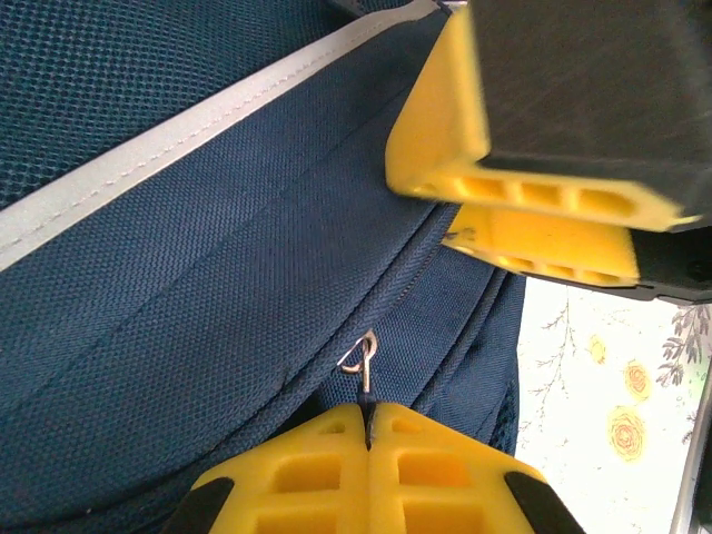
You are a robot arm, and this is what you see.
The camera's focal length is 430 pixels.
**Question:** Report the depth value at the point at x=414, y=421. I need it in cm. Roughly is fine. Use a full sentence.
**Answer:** The image puts the point at x=414, y=421 at a depth of 8 cm.

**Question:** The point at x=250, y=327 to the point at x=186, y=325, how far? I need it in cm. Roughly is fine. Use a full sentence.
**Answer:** The distance separating the point at x=250, y=327 and the point at x=186, y=325 is roughly 1 cm.

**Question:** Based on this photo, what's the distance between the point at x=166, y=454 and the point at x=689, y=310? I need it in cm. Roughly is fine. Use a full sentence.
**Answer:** The actual distance between the point at x=166, y=454 and the point at x=689, y=310 is close to 41 cm.

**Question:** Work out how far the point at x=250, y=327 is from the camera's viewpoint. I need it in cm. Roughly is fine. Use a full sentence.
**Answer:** The point at x=250, y=327 has a depth from the camera of 8 cm.

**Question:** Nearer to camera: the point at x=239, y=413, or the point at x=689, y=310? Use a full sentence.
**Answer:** Comparing the point at x=239, y=413 with the point at x=689, y=310, the nearer to the camera is the point at x=239, y=413.

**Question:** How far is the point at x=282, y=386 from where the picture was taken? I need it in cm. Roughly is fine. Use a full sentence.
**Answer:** The distance between the lens and the point at x=282, y=386 is 8 cm.

